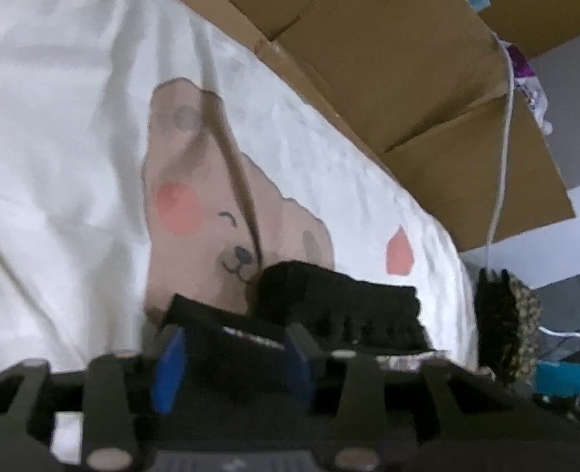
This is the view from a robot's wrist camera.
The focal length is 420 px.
Question: How far do you reckon the white bear-print sheet located at (x=11, y=119) is from pixel (x=286, y=173)? (Unit: metres)
Answer: 0.215

Question: Am I right that the white bear-print sheet located at (x=11, y=119) is closer to the camera than pixel (x=225, y=77), or not?
Answer: Yes.

Question: Distance from the folded black garment located at (x=341, y=302) to pixel (x=389, y=91)? (Unit: metres)
Answer: 0.284

Question: Under 0.6 meters from the camera, the folded black garment located at (x=341, y=302)?
Answer: Yes.

Question: nearer the camera? pixel (x=204, y=235) or pixel (x=13, y=113)
Answer: pixel (x=13, y=113)

Question: Is pixel (x=286, y=173) less than 0.84 meters from the camera?
Answer: Yes.

